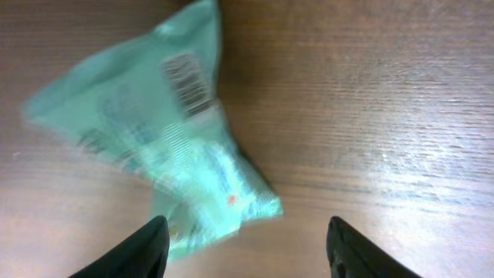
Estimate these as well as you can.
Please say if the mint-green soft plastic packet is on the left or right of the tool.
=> It's left for the mint-green soft plastic packet.
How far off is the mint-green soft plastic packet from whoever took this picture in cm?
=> It's 9 centimeters away.
